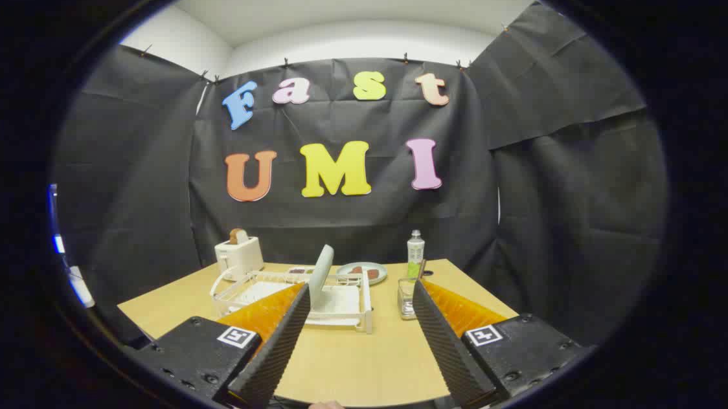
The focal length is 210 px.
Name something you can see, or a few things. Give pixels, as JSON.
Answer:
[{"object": "pale plate", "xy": [321, 266]}, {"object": "smooth wooden table", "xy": [357, 366]}, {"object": "white wire dish rack", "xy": [357, 304]}]

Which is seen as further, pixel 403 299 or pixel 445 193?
pixel 445 193

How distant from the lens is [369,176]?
1018 millimetres

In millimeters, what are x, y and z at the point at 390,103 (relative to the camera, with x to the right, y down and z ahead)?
(147, -641, 1028)

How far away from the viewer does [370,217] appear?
1.012m

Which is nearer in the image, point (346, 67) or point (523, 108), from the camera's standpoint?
point (523, 108)

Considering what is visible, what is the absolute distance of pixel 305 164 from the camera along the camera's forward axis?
0.998 m

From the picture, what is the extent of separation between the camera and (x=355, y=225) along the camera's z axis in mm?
1008

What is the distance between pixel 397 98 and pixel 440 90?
1.002 ft

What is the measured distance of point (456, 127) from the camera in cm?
101.7

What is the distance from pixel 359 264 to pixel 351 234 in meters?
0.207

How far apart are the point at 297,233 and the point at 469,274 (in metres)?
0.963

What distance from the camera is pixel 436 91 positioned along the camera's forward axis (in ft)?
3.357

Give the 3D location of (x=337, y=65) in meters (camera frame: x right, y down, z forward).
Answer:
(-0.163, -0.984, 0.993)

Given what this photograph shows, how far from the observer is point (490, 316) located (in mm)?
80

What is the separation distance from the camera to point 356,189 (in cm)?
101.5

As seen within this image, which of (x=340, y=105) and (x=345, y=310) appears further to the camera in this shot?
(x=340, y=105)

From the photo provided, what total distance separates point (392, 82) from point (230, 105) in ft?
3.295
